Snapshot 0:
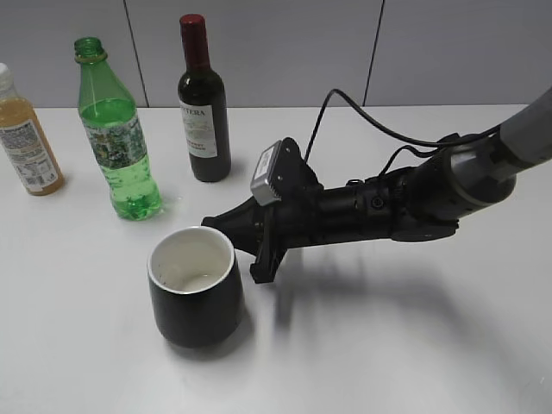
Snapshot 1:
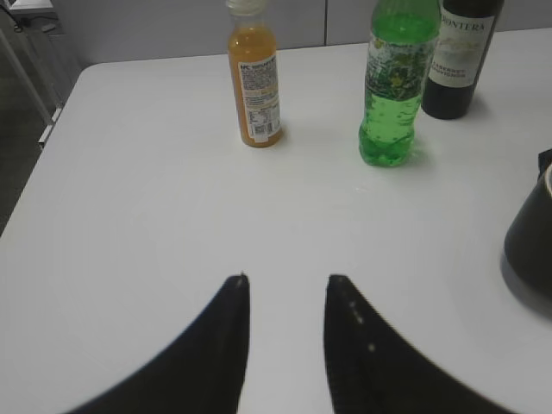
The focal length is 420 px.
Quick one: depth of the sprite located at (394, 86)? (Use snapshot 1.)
I'd estimate 41 centimetres.
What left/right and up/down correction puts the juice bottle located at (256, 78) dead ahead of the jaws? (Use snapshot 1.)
Shift it 3 centimetres left and 3 centimetres up.
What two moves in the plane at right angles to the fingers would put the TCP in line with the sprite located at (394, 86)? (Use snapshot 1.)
11 centimetres right and 3 centimetres up.
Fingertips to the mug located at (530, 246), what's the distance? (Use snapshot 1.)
The fingertips are 29 centimetres from the mug located at (530, 246).
